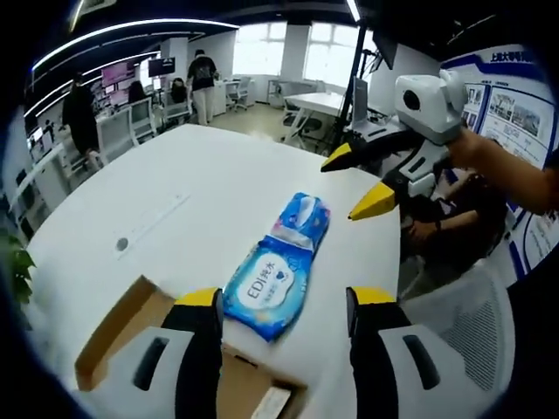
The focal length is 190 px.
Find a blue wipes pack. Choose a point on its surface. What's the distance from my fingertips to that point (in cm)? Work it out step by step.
Where the fingertips would meet: at (282, 278), depth ≈ 12.4 cm
Blue wipes pack: at (266, 288), depth ≈ 27.4 cm
Forward = object depth − fingertip depth = 27.4 − 12.4 = 15.0 cm
Right of the fingertips ≈ -2.8 cm
Down from the fingertips ≈ 7.9 cm
Total distance = √(forward² + right² + down²) = √(15.0² + (-2.8)² + 7.9²) = 17.2 cm
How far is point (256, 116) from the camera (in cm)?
364.5
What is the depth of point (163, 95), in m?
2.126
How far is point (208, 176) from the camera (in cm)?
53.7
